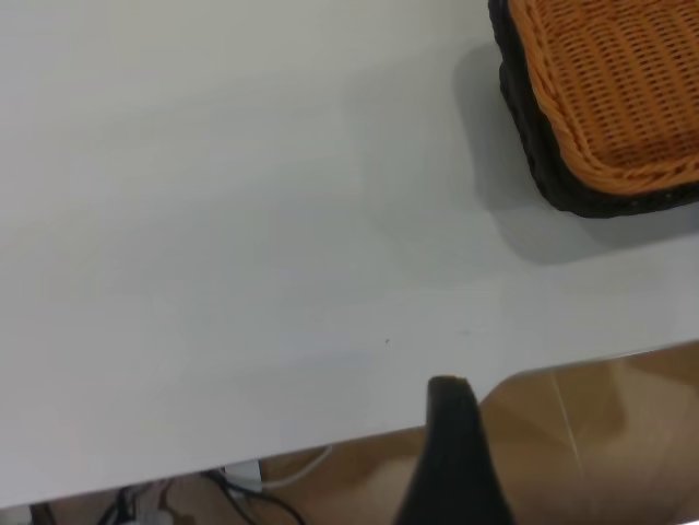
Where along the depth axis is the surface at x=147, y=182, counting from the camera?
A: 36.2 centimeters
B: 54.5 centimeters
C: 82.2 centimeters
B
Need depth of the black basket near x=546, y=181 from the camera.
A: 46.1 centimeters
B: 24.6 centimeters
A
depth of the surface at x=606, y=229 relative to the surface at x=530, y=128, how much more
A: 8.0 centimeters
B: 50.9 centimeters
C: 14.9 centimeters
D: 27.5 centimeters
A
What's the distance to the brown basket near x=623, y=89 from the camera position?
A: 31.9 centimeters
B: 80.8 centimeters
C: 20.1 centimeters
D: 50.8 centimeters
D
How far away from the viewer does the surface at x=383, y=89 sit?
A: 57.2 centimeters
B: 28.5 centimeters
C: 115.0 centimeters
A
